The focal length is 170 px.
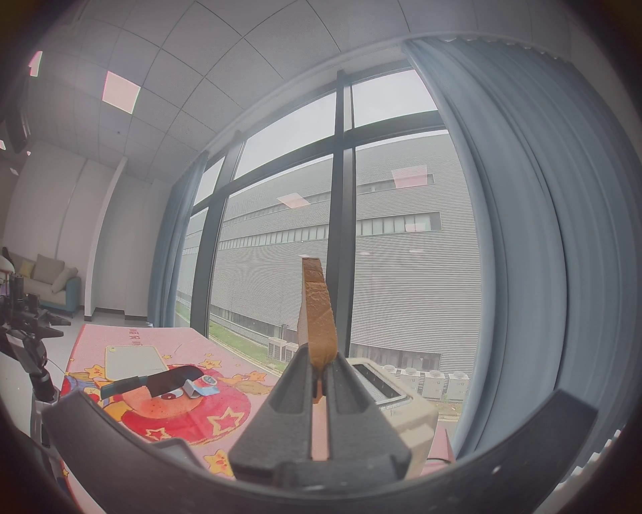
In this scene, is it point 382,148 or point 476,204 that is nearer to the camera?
point 476,204

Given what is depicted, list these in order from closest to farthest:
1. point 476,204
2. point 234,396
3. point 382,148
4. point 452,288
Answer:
point 234,396 < point 476,204 < point 452,288 < point 382,148

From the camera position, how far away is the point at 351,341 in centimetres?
73.5

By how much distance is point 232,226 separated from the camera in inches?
59.76

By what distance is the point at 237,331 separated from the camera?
1202mm

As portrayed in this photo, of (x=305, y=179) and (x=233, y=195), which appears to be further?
(x=233, y=195)

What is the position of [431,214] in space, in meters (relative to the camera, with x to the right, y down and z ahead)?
(0.485, -0.182, 0.666)

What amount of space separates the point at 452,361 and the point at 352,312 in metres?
0.47

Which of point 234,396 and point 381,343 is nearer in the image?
point 234,396

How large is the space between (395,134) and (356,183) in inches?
16.01

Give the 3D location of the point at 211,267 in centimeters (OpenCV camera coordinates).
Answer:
(-108.8, 11.0, 157.8)

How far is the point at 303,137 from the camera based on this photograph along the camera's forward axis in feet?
4.12

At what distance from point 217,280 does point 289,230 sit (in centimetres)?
95.0

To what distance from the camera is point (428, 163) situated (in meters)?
0.73

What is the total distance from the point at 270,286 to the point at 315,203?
600 millimetres

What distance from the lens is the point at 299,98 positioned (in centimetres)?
144.3

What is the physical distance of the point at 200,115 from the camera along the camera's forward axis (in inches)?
58.68

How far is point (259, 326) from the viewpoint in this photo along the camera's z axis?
1.08 m

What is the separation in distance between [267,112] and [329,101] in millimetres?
854

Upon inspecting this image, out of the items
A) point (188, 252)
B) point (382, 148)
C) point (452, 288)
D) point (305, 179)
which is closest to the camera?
point (452, 288)

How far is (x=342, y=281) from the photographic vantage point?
748 millimetres

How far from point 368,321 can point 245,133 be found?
8.167 ft

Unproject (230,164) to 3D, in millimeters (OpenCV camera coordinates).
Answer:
(-1043, -1070, 1759)
